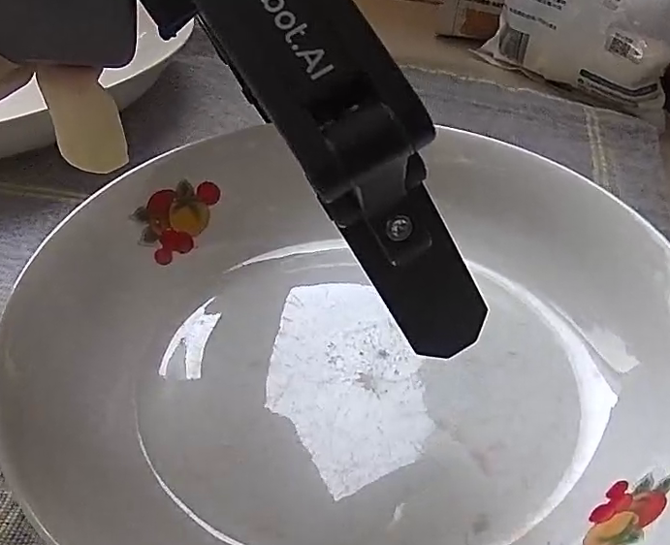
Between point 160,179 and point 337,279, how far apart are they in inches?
2.23

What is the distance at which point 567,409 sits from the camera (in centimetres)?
16.9

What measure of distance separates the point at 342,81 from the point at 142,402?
0.10m

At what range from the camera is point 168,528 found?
0.14m

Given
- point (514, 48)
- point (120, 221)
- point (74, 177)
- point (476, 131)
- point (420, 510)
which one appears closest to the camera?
point (420, 510)

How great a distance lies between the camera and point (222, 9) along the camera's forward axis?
0.10 meters

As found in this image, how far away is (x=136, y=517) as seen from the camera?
0.14m

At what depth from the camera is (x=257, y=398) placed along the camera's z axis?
174mm

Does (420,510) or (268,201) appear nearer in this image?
(420,510)

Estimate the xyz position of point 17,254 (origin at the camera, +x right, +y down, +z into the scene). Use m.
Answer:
(-0.112, -0.009, 0.239)

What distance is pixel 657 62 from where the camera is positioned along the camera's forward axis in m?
0.33

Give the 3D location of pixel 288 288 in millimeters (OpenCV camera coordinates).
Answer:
(-13, 4, 201)

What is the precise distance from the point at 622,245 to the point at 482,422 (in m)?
0.06

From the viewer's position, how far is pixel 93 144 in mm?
166

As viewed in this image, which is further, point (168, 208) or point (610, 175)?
point (610, 175)

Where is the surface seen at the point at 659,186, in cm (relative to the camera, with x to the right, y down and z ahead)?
(14.2, -4.2, 29.6)

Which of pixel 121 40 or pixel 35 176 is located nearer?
pixel 121 40

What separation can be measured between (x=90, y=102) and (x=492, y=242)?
116 millimetres

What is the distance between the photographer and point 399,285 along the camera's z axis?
136 mm

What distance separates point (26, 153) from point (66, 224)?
0.14 m

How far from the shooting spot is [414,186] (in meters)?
0.12

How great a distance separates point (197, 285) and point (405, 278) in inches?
3.10

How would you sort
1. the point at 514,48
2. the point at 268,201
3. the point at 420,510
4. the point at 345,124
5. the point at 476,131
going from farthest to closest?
the point at 514,48 > the point at 476,131 > the point at 268,201 > the point at 420,510 > the point at 345,124
